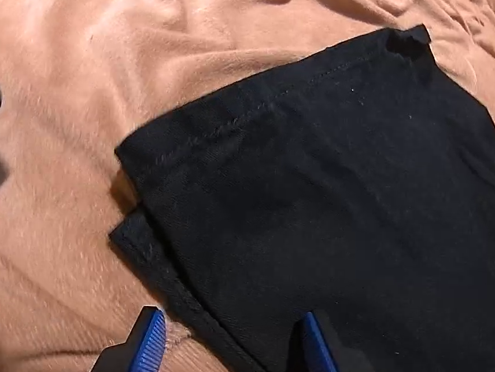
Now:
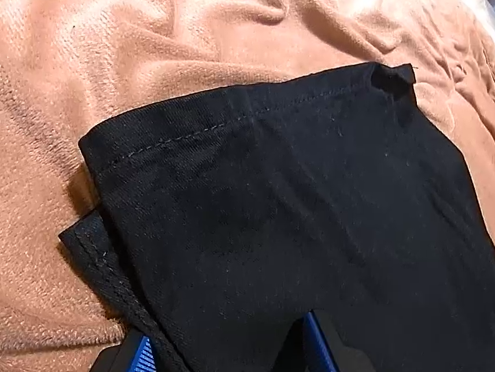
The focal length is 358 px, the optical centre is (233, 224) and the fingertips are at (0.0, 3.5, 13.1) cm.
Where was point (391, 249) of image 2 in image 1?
[422, 210]
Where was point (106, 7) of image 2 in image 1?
[119, 14]
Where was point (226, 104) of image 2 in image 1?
[244, 96]
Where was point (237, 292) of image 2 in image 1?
[275, 268]
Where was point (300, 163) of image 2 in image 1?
[324, 138]
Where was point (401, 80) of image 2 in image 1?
[416, 42]
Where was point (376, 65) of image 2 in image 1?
[389, 31]
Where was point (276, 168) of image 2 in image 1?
[301, 146]
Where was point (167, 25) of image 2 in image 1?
[181, 21]
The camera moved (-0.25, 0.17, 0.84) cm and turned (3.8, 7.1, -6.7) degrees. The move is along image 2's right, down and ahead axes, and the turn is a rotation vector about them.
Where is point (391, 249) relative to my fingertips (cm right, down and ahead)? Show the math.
Match in image 1: (422, 210)
Lens distortion: too large to triangulate
Estimated depth ≈ 15.6 cm
Right of the camera ≈ 7.4 cm
Down from the camera ≈ 1.2 cm
Offset = (right, down, depth) - fingertips = (7.4, 1.2, 15.6) - (0.0, 3.5, 13.1) = (7.4, -2.3, 2.5) cm
Is that point where the fingertips would close? no
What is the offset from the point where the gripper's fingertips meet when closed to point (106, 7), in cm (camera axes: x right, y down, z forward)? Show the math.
Match in image 1: (119, 14)
Lens distortion: too large to triangulate
Estimated depth ≈ 13.8 cm
Right of the camera ≈ -6.0 cm
Down from the camera ≈ -10.2 cm
Offset = (right, down, depth) - fingertips = (-6.0, -10.2, 13.8) - (0.0, 3.5, 13.1) = (-6.0, -13.7, 0.7) cm
Is that point where the fingertips would close? no
